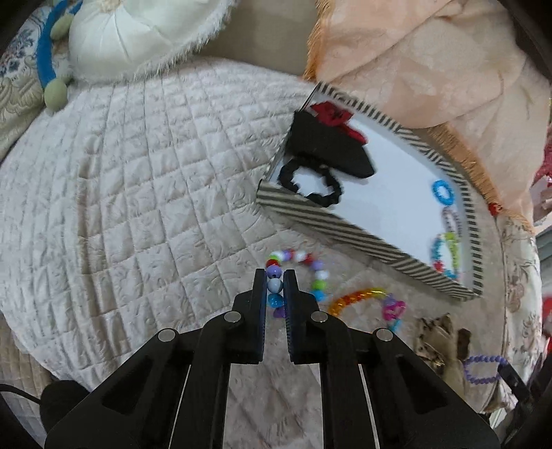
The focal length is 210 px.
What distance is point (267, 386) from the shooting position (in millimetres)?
129

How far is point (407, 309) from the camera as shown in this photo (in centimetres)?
18.4

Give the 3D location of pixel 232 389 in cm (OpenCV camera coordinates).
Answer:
(-3.1, 12.1, 12.2)

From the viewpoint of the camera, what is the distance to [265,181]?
16.4 cm

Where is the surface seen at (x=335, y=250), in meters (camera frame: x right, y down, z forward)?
(0.058, 0.023, 0.192)

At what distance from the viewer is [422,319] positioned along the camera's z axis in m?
0.179

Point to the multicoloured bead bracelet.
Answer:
[305,260]

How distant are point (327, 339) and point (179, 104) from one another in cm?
30.6

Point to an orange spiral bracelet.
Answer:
(355,297)

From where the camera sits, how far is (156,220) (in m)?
0.167

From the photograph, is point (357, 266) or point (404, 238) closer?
point (357, 266)

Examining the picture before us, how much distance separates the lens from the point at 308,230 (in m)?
0.195

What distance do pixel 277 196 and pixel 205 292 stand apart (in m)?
0.095

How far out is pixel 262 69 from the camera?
1.132 feet

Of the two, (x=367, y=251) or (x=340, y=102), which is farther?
(x=340, y=102)

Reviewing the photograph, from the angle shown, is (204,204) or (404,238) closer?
(204,204)

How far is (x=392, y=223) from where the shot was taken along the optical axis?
0.729ft

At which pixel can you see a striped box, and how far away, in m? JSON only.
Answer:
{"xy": [345, 228], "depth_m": 0.171}

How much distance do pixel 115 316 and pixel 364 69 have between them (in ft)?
1.616

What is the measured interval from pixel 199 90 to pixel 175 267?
0.847 feet

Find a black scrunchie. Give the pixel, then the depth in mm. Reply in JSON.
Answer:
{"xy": [311, 183], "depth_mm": 215}
